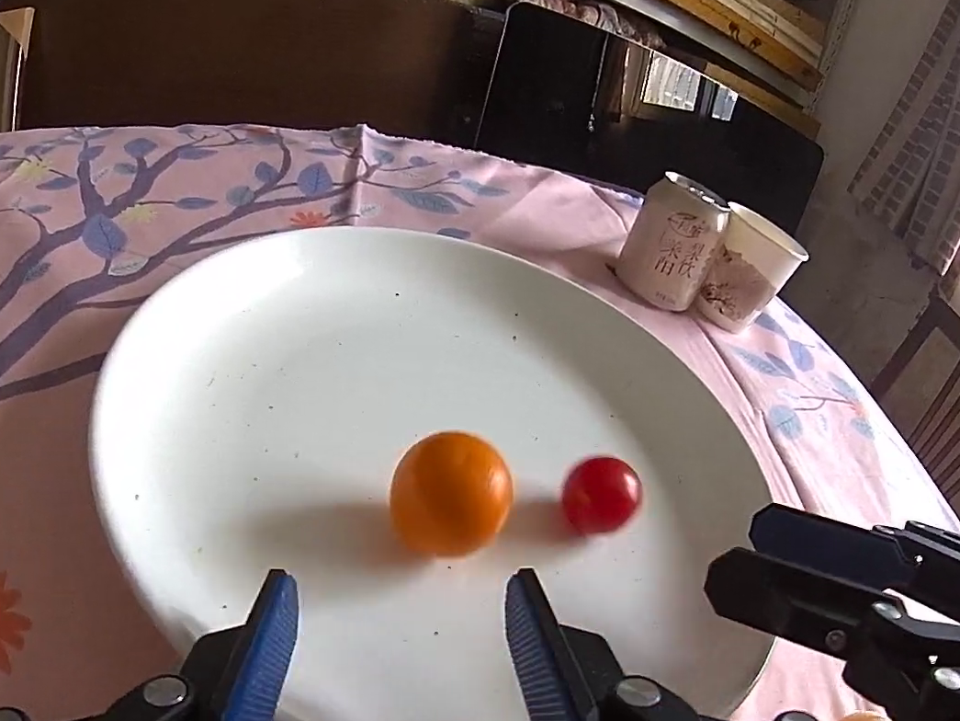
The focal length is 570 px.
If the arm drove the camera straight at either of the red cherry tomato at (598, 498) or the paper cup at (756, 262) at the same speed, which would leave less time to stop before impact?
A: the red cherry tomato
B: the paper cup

A

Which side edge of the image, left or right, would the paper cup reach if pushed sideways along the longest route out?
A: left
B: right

A

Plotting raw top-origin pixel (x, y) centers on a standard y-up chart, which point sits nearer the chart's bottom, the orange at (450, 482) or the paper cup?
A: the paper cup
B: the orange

A

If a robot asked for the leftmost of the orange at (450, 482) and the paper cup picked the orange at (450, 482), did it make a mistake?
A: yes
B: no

B

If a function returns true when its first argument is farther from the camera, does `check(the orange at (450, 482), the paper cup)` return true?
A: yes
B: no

B

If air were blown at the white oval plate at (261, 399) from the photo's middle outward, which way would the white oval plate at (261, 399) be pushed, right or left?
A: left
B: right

A

